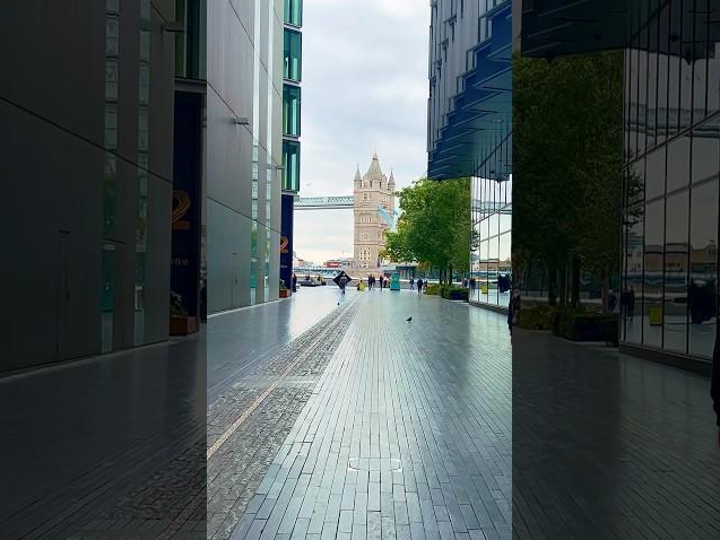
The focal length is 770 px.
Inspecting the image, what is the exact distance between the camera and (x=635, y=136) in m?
18.0

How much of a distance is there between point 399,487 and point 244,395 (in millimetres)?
4758

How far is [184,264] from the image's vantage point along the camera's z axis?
72.1 feet

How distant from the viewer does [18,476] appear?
20.5ft

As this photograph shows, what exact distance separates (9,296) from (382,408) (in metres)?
6.19

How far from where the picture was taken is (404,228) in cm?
7844

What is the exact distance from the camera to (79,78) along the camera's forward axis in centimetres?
1412

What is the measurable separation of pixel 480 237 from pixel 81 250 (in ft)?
108

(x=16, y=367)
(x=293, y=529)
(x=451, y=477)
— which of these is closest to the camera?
(x=293, y=529)

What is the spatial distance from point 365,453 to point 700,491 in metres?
2.87

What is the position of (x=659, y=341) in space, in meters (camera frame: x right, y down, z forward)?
(6.10, 1.46, 15.67)

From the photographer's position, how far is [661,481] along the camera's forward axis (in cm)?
639

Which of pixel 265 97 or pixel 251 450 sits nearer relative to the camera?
pixel 251 450

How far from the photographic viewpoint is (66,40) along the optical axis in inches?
537

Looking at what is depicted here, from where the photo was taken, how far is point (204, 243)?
2262 centimetres

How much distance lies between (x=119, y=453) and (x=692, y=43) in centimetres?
1320

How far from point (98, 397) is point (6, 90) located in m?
4.99

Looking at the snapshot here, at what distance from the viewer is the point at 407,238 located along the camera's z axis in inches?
2660

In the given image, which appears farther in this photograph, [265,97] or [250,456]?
[265,97]

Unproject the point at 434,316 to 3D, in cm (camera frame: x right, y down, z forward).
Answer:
(306, 192, 3153)

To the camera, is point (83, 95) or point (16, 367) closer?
point (16, 367)

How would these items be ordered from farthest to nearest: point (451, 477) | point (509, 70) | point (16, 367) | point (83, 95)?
point (509, 70) > point (83, 95) > point (16, 367) > point (451, 477)

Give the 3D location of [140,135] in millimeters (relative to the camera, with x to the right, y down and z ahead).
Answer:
(-4915, -3027, 17246)
